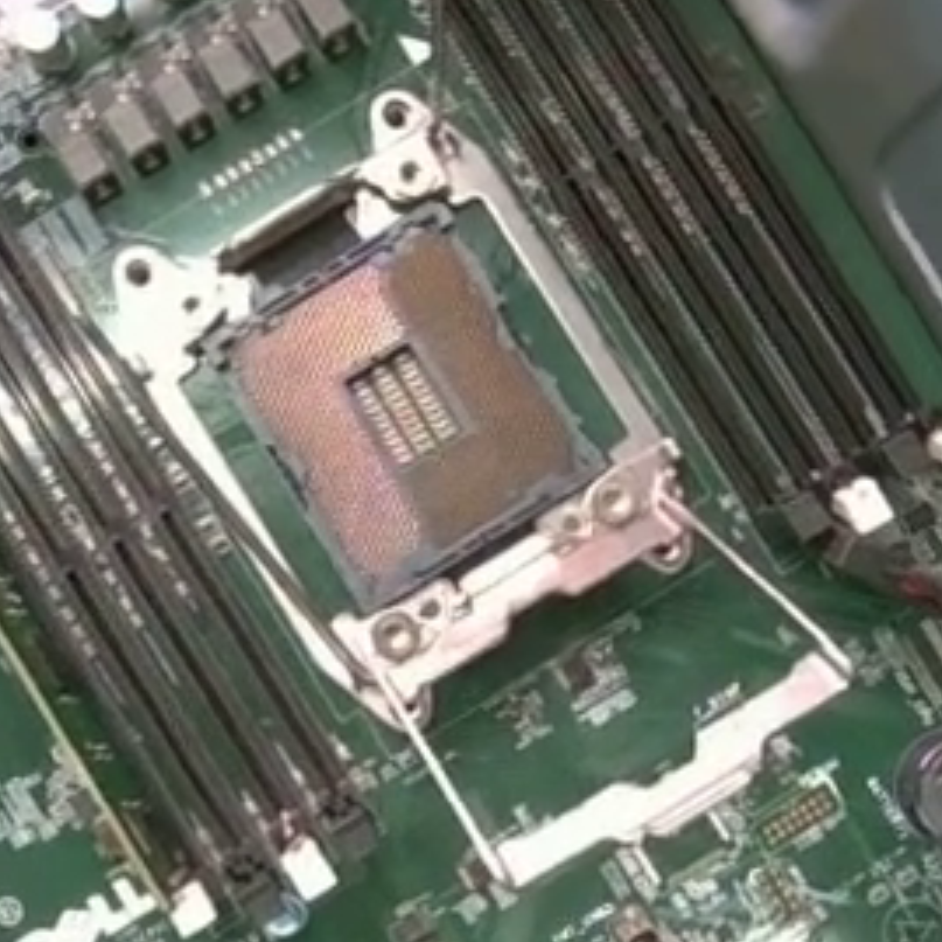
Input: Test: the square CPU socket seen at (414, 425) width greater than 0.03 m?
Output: Yep
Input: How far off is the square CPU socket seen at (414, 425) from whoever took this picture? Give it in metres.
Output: Approx. 0.254 m
